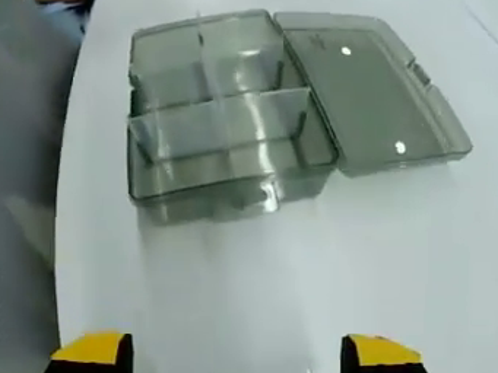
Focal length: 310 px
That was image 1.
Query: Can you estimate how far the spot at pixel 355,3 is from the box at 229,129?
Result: 26.8cm
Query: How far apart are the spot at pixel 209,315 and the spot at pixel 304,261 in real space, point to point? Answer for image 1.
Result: 6.5cm
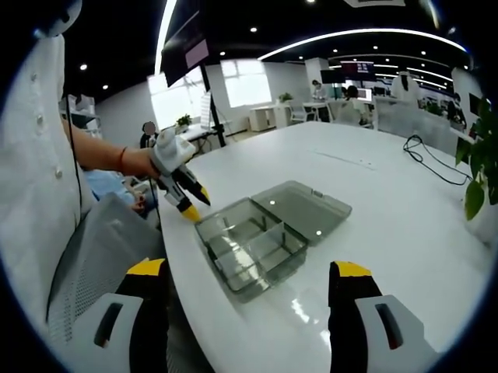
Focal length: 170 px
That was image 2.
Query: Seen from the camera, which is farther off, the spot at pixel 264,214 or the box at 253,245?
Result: The spot at pixel 264,214
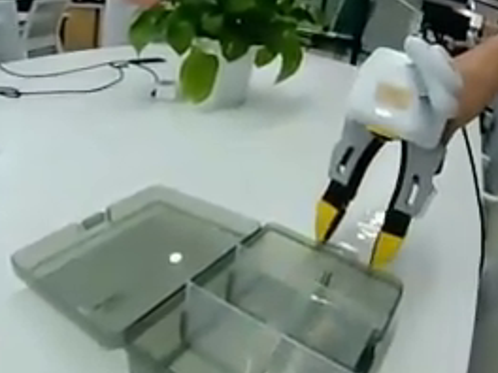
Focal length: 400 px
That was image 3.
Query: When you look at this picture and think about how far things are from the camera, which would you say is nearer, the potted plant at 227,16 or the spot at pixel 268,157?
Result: The spot at pixel 268,157
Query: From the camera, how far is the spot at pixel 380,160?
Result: 62.6cm
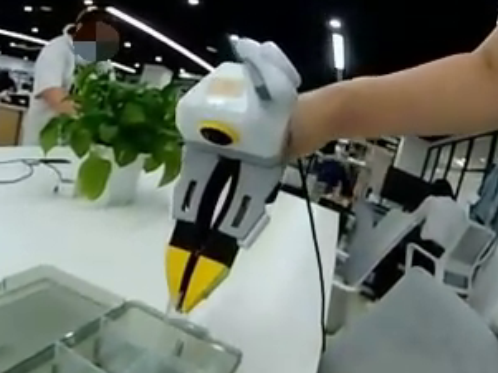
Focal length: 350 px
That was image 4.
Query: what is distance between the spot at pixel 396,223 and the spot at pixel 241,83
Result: 136.6cm
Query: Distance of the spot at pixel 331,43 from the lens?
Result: 472.7cm
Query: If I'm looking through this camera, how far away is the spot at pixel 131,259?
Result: 48.2cm
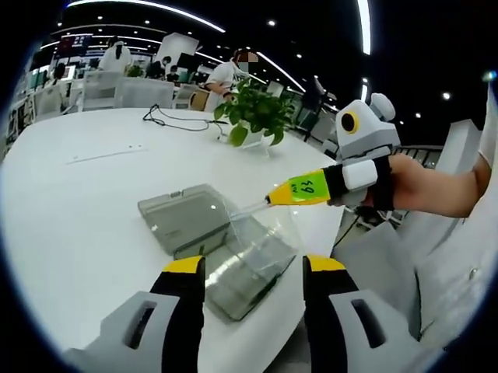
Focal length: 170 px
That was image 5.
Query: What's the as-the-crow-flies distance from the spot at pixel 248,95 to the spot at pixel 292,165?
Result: 39.4cm
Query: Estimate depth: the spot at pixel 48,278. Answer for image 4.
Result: 31.2cm
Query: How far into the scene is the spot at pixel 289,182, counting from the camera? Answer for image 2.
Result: 36.3cm
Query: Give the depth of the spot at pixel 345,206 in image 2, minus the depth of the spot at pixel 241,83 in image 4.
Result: 3.6cm
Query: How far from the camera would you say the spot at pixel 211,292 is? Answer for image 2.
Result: 20.1cm
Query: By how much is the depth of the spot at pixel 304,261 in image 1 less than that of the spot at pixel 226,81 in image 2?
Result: 417.6cm
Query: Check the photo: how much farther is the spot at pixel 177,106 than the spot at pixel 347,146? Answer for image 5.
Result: 223.3cm
